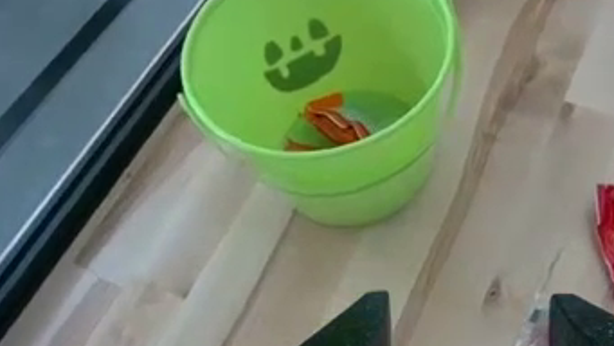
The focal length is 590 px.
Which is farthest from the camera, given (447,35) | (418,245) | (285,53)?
(285,53)

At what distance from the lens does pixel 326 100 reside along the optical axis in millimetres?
425

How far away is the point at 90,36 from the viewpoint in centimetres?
182.5

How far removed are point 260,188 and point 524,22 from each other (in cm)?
23.9

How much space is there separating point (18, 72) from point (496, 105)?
66.58 inches

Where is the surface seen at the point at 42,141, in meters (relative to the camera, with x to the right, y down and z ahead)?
(-0.666, -0.076, 1.661)

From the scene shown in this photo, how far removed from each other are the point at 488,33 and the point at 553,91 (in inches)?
2.87

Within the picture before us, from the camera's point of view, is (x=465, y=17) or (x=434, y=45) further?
(x=465, y=17)

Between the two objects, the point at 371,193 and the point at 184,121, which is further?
the point at 184,121

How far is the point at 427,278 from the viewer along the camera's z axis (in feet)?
1.171

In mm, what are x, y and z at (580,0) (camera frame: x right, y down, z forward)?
(216, -138, 440)

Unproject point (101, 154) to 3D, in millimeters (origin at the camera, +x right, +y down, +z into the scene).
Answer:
(-140, -12, 445)

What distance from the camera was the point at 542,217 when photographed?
0.358 meters

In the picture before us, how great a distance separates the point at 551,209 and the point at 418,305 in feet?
0.354

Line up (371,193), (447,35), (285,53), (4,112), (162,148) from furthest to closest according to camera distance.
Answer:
1. (4,112)
2. (162,148)
3. (285,53)
4. (371,193)
5. (447,35)

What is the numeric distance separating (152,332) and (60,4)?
176.4 centimetres

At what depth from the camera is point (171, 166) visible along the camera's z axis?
1.463 ft

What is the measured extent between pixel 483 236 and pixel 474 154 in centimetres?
6.3

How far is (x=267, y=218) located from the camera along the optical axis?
15.98 inches

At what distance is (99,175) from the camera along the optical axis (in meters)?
0.441

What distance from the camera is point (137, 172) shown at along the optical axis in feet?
1.478

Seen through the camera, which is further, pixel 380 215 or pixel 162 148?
pixel 162 148

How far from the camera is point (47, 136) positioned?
1.664 metres
